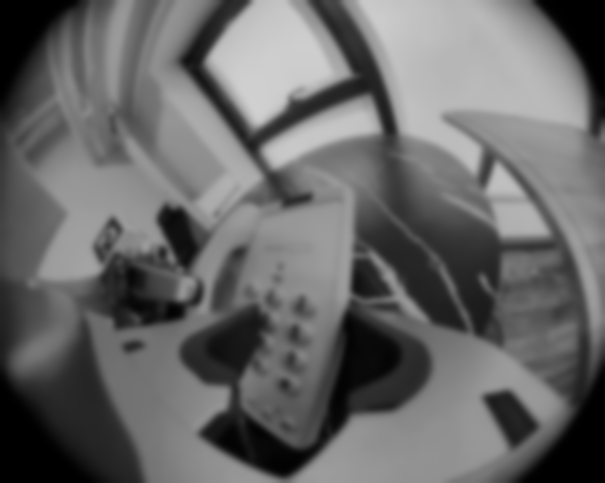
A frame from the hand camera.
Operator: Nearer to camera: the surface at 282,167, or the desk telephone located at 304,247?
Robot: the desk telephone located at 304,247
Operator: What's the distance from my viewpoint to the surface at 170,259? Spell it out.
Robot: one hundred thirty centimetres
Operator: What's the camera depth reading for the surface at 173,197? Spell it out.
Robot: one hundred one centimetres
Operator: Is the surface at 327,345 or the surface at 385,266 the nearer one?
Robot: the surface at 327,345
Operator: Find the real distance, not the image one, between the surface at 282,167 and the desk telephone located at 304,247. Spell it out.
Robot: sixty-two centimetres
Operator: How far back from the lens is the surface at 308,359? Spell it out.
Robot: seven centimetres
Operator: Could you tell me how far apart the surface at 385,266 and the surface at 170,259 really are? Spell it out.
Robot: two hundred centimetres
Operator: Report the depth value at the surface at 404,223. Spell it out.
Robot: fifteen centimetres
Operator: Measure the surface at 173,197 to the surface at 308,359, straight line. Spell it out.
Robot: one hundred fifty-eight centimetres
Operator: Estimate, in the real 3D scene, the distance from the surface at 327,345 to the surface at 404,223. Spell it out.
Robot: fifteen centimetres
